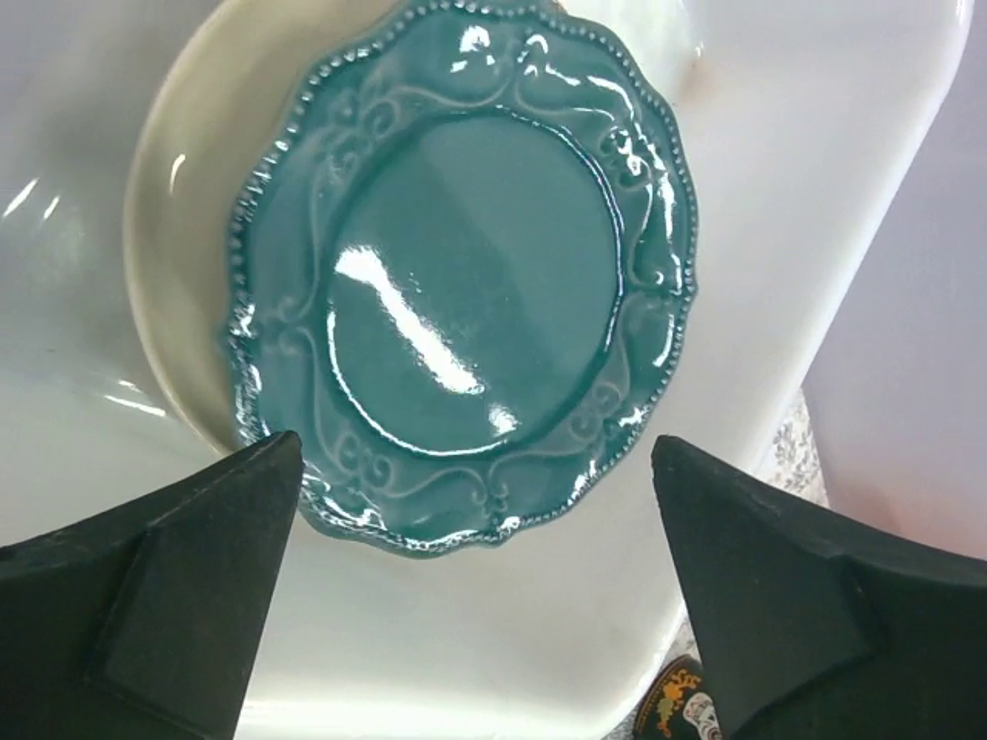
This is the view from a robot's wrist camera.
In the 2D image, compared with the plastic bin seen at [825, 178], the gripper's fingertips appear lower.
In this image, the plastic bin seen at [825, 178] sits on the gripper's right.
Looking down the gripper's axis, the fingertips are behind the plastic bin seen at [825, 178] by 18.4 cm.
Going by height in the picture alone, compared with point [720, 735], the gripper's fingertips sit higher.
